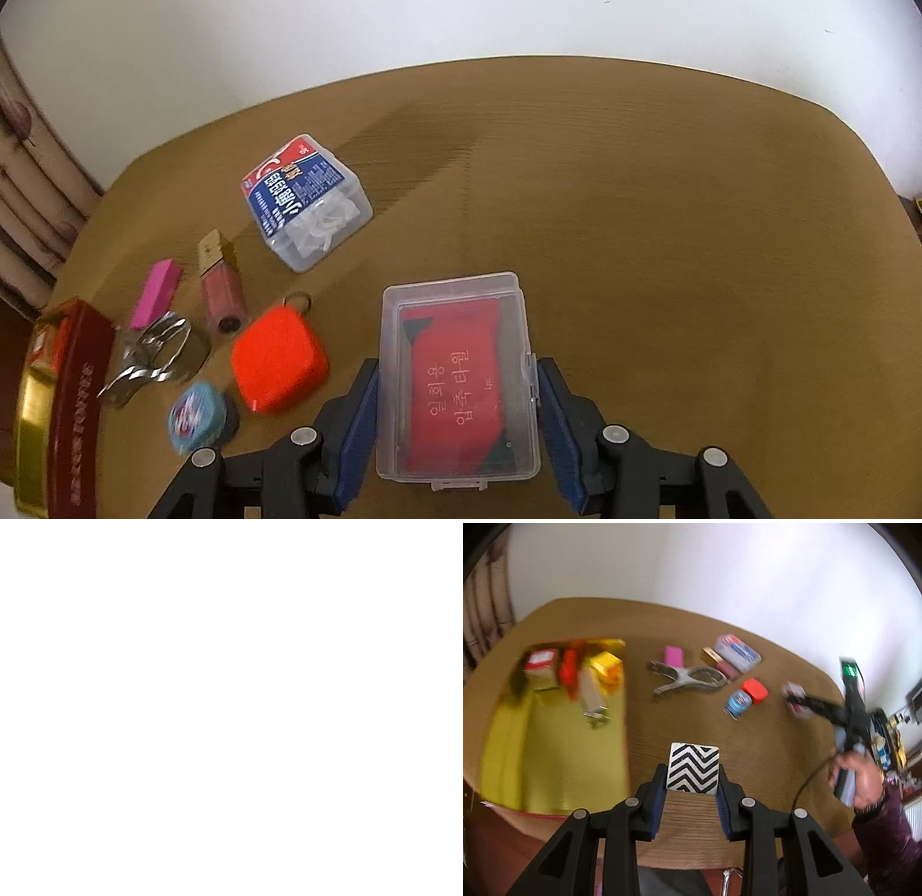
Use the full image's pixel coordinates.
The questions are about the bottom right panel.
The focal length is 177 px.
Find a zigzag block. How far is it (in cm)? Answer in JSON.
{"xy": [693, 767], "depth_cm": 10.3}
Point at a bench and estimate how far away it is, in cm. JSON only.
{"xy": [750, 730], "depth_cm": 27.6}
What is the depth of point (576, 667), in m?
0.222
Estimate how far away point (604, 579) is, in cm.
37.4
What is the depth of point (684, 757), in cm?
10.6
